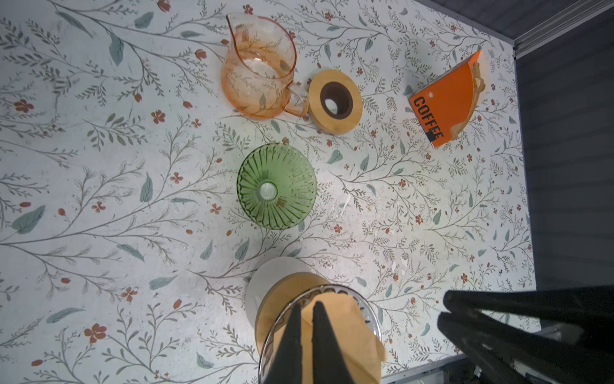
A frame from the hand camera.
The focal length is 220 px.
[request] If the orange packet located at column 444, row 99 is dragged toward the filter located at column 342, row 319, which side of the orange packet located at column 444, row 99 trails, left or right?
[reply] right
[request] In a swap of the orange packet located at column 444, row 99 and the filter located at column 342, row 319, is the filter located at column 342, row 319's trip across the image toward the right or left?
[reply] right
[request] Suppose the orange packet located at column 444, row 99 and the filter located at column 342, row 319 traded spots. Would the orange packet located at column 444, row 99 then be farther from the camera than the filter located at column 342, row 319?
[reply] no
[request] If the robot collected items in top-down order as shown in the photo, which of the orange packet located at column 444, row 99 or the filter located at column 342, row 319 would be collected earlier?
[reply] the orange packet
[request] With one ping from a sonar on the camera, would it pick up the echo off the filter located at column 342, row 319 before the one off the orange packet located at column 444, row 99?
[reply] yes
